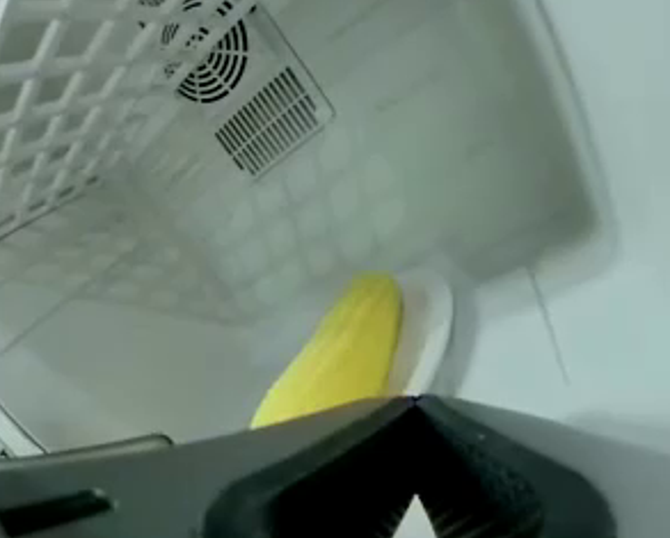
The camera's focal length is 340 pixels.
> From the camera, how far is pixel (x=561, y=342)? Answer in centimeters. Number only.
14.2
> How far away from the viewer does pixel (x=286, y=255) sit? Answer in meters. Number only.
0.316
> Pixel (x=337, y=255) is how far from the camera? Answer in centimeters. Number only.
29.9
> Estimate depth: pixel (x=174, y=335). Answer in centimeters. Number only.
32.8
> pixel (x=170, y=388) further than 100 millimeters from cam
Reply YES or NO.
YES
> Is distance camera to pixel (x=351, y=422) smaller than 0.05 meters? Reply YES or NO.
NO
